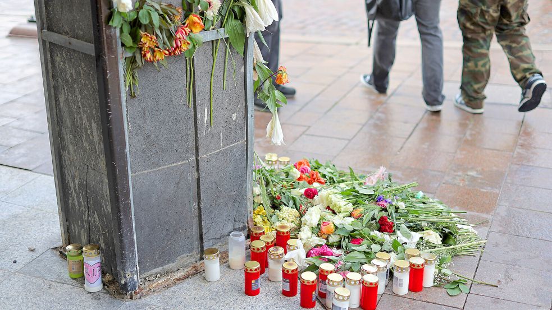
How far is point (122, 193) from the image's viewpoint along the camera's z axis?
8.11ft

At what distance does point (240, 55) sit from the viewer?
2717 mm

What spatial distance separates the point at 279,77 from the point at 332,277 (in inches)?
39.1

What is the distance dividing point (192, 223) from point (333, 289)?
76cm

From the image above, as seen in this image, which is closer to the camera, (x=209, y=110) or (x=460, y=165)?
(x=209, y=110)

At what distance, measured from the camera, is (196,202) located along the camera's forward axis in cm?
278

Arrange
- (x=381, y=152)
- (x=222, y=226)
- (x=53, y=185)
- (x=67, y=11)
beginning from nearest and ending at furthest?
(x=67, y=11)
(x=222, y=226)
(x=53, y=185)
(x=381, y=152)

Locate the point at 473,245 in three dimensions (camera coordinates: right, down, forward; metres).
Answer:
(1.04, 0.48, 3.04)

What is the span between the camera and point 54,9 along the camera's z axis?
250 centimetres

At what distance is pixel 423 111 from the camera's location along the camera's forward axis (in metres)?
5.27

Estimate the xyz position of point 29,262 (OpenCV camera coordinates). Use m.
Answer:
(-1.24, 0.54, 2.91)

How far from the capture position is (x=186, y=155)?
8.74ft

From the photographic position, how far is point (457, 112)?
5219mm

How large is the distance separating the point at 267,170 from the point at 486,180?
1541 millimetres

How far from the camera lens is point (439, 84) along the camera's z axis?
5.11m

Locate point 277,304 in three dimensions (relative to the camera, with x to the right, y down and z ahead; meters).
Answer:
(0.01, 0.67, 2.60)

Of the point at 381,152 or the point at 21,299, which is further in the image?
the point at 381,152

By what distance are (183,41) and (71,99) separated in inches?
24.8

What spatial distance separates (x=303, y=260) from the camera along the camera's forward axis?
109 inches

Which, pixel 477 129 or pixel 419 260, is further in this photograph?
pixel 477 129

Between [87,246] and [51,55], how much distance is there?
891 mm

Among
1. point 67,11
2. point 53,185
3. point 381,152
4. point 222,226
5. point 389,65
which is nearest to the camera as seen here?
point 67,11

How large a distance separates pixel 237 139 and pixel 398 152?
6.26 ft
